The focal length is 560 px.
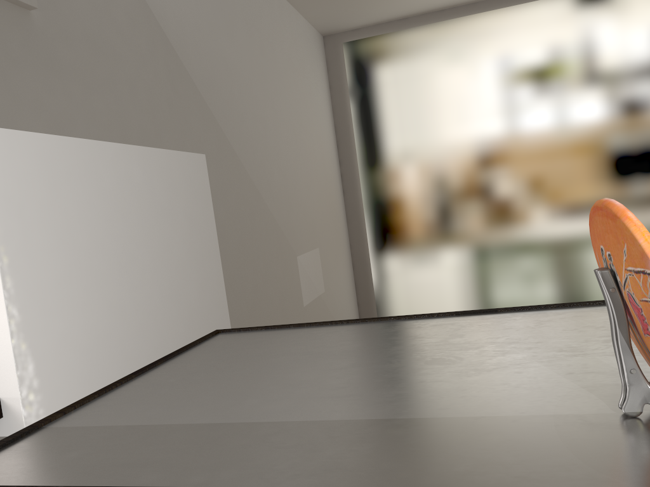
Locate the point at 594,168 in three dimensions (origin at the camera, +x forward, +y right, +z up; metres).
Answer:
(4.03, 1.93, 0.54)

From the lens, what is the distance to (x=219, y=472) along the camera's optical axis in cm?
49

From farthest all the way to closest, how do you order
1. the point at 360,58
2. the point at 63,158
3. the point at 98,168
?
the point at 360,58, the point at 98,168, the point at 63,158

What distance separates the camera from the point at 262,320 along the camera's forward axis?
269cm

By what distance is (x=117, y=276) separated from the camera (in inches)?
66.3

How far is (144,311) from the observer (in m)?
1.79

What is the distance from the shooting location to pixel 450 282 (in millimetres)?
4363

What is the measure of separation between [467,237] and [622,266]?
3.93 meters

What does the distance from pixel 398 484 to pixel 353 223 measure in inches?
163

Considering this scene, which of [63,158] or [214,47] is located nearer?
[63,158]

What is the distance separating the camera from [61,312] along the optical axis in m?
1.45

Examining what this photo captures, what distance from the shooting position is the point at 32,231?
1385 millimetres

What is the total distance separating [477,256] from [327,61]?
1.94 m

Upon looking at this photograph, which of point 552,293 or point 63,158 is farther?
point 552,293

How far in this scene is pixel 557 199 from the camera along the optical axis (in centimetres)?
411

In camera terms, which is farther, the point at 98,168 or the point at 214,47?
the point at 214,47

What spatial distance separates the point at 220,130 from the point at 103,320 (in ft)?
3.77

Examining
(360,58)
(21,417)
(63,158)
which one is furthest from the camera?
(360,58)

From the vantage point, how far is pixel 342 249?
433 cm

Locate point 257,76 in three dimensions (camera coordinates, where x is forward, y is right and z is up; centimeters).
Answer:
(299, -36, 89)

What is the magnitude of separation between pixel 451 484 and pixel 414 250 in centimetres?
405

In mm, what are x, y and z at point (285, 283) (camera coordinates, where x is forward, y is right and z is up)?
(3046, -215, -215)

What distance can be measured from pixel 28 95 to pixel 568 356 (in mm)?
1379
